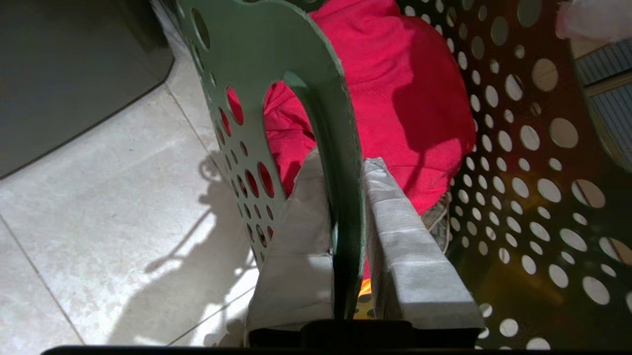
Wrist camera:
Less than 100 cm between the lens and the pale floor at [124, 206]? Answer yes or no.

yes

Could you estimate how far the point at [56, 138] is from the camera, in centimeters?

approximately 55.1 cm

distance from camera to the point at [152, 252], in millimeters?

approximately 589 mm

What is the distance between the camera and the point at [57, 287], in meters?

approximately 0.543 m

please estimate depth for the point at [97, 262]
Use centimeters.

approximately 56.4 cm

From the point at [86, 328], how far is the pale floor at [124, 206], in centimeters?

approximately 21.5 cm

